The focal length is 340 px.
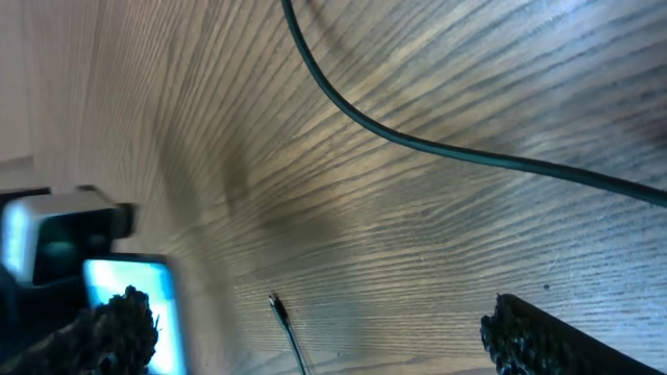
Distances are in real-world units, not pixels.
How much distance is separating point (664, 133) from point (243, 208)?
256 millimetres

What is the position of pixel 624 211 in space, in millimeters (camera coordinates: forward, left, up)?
(122, -107, -9)

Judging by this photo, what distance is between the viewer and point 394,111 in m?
0.164

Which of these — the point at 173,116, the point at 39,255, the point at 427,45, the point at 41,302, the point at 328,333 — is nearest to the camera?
the point at 427,45

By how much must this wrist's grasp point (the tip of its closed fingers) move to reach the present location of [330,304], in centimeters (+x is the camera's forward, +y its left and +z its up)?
(16.4, -0.1, -5.6)

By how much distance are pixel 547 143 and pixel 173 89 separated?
274mm

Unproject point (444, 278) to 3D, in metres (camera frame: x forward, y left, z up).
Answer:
(0.183, -0.062, -0.050)

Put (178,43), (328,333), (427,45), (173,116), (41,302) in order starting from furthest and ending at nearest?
(173,116) → (328,333) → (178,43) → (41,302) → (427,45)

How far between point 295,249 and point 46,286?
0.149 meters

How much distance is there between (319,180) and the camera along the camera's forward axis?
215mm

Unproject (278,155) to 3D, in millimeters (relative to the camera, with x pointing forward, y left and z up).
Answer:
(230, 35, 21)

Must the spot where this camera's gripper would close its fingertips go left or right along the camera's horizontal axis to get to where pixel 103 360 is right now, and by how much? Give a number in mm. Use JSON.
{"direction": "left", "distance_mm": 49}

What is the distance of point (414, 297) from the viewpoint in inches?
7.96

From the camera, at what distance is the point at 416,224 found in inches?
7.12

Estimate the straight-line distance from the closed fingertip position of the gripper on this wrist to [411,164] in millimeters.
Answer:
97

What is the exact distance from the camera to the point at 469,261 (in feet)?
0.557

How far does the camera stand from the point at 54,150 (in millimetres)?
647

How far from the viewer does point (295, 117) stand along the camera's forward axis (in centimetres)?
20.7

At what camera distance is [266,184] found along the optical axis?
252 millimetres

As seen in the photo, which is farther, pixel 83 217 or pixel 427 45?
pixel 83 217

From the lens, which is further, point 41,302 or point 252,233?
point 252,233

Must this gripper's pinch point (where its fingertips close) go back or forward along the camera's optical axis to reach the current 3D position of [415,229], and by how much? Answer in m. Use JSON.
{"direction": "forward", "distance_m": 0.088}

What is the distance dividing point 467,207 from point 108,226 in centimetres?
19.6

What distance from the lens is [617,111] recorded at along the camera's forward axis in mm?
113

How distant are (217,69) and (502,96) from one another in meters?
0.187

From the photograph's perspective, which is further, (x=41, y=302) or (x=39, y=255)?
(x=41, y=302)

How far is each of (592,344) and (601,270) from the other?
0.090 meters
